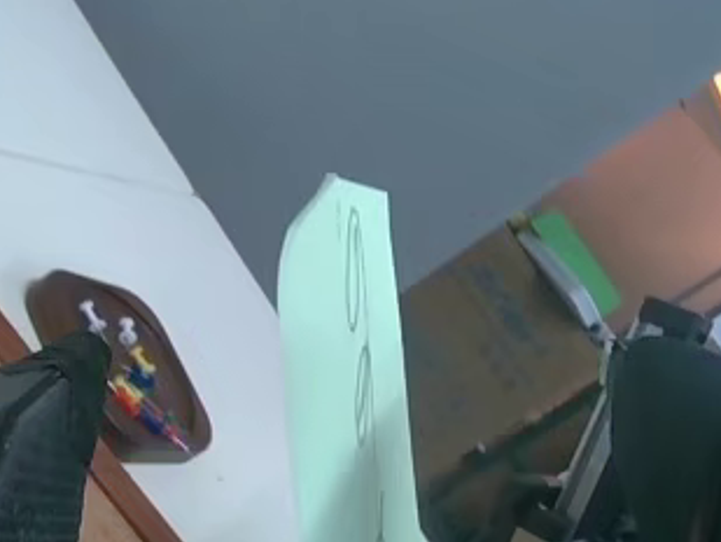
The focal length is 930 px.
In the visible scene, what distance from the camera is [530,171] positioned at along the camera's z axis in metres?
0.832

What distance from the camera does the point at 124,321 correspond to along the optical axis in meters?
0.402

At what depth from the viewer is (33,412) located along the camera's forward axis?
0.259 ft

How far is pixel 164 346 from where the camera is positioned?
42.5 centimetres

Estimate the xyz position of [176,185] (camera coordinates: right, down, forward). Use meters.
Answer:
(-0.137, -0.062, 0.673)

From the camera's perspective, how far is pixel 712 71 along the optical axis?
81.5cm

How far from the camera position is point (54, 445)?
0.277 feet

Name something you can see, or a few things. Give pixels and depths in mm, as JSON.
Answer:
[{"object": "tray", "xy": [143, 402], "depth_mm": 368}]

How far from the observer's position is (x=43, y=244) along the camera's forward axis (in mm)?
414

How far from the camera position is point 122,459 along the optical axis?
0.354 m
